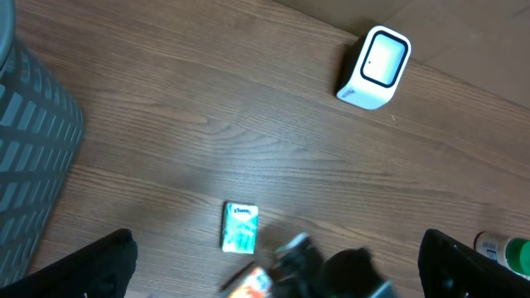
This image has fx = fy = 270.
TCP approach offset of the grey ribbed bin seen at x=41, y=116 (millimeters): 164
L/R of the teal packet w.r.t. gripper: left
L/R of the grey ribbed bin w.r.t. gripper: left
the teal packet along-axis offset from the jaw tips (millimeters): 256
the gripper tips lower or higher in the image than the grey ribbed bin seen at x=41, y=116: lower
